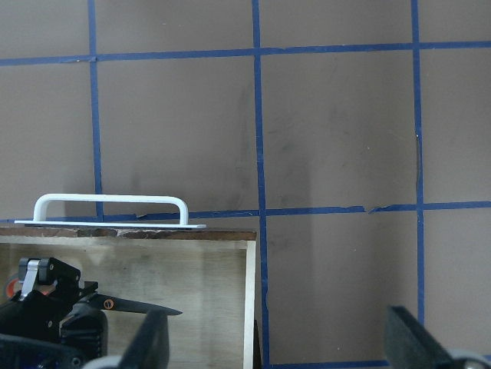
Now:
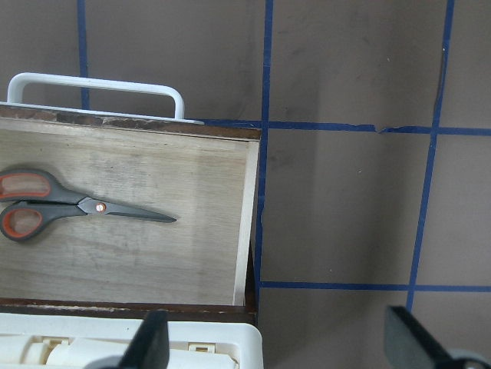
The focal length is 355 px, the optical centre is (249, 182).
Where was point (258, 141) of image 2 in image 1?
[254, 240]
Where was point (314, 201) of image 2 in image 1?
[315, 280]
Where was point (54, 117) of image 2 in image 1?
[75, 233]
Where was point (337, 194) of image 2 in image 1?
[336, 273]
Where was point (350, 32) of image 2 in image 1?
[332, 127]
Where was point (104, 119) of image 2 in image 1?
[118, 232]
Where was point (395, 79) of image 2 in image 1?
[377, 164]
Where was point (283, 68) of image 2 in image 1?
[275, 161]
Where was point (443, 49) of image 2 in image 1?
[417, 135]
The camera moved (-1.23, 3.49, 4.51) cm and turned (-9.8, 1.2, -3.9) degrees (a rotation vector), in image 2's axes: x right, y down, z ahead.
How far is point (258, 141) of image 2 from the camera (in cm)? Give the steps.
In image 1: (254, 240)
Lens distortion: small
Corrected for the turn = (254, 240) rotated by (9.8, -1.2, 3.9) degrees = (245, 179)
Disparity in y = 179 - 141 = 38 px
Pixels from centre = 179 - 182 = -3 px
Depth = (focal length * move down - pixels from centre * move ahead) / disparity = (355 * 3.49 - (-3) * 4.51) / 38 = (1238.95 - (-13.53)) / 38 = 1252.48 / 38 = 33.0 cm
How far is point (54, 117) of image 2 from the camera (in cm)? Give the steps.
In image 1: (75, 233)
Lens distortion: small
Corrected for the turn = (75, 233) rotated by (9.8, -1.2, 3.9) degrees = (66, 160)
Disparity in y = 160 - 117 = 43 px
Pixels from centre = 160 - 182 = -22 px
Depth = (focal length * move down - pixels from centre * move ahead) / disparity = (355 * 3.49 - (-22) * 4.51) / 43 = (1238.95 - (-99.22)) / 43 = 1338.17 / 43 = 31.1 cm
